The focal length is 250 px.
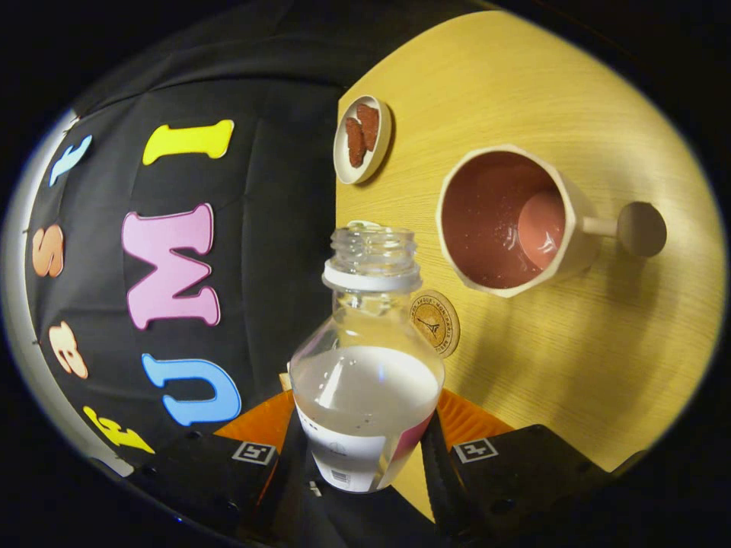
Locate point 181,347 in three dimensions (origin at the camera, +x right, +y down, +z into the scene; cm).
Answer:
(-52.8, 23.3, 54.1)

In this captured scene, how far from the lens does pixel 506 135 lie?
0.178 meters

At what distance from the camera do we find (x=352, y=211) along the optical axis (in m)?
0.502

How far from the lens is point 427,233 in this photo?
1.009ft

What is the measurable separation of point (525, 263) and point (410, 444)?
0.534 ft

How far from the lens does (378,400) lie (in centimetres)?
7.4

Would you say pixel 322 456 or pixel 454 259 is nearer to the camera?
pixel 322 456

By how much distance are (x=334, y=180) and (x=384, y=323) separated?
0.712 metres

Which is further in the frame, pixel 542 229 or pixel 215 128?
pixel 215 128

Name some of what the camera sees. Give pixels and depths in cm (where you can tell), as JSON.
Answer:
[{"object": "cream cup", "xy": [509, 221], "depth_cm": 17.3}, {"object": "clear bottle", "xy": [367, 358]}, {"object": "light wood-grain table", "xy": [559, 365], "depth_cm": 15.4}, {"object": "tan coaster", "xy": [438, 323], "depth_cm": 29.0}]

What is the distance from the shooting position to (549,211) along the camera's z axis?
0.149 metres

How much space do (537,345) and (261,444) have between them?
22.4cm

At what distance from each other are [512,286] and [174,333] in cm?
76.9

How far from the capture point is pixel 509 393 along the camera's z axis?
0.660 ft

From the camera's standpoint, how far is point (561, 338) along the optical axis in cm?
15.5

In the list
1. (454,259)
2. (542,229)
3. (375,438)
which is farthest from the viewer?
(542,229)

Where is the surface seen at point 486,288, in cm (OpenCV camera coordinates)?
(6.1, 0.8, 11.4)

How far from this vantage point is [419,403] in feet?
0.248
